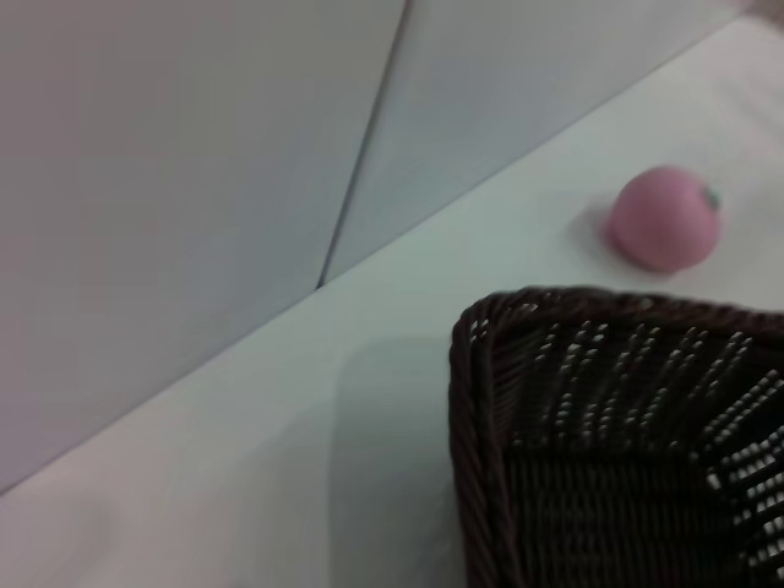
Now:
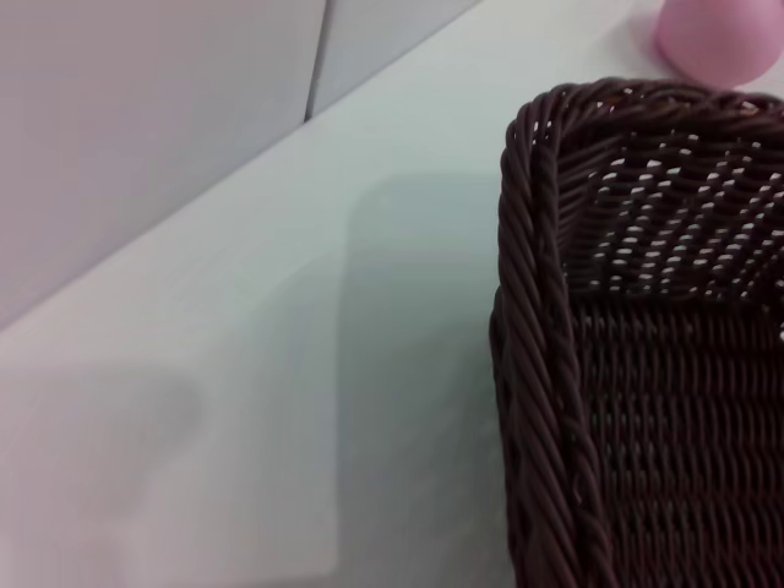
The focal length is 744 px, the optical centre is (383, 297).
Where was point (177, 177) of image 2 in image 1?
[215, 332]
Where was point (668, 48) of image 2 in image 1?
[619, 237]
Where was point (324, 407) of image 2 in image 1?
[325, 535]
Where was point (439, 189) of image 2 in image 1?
[428, 347]
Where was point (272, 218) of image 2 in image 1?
[288, 367]
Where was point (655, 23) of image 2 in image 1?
[610, 215]
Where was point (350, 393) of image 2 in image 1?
[349, 524]
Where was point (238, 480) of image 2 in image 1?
out of view
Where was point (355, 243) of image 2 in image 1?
[357, 391]
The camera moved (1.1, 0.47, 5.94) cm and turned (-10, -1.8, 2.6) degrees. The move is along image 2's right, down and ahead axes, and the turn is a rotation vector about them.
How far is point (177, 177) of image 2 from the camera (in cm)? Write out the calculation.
Match in image 1: (215, 332)
Lens distortion: small
Corrected for the turn = (215, 332) rotated by (10, 1.8, -2.6) degrees = (237, 209)
Parallax in x = 237 - 177 = 60 px
Pixels from centre = 237 - 383 = -146 px
Depth = (focal length · move right - pixels from centre · move ahead) / parallax = (744 · 1.1 - (-146) · 5.94) / 60 = (818.4 - (-867.24)) / 60 = 1685.64 / 60 = 28.1 cm
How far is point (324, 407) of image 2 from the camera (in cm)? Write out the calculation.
Match in image 1: (325, 535)
Lens distortion: small
Corrected for the turn = (325, 535) rotated by (10, 1.8, -2.6) degrees = (358, 400)
Parallax in x = 358 - 324 = 34 px
Pixels from centre = 358 - 383 = -25 px
Depth = (focal length · move right - pixels from centre · move ahead) / parallax = (744 · 1.1 - (-25) · 5.94) / 34 = (818.4 - (-148.5)) / 34 = 966.9 / 34 = 28.4 cm
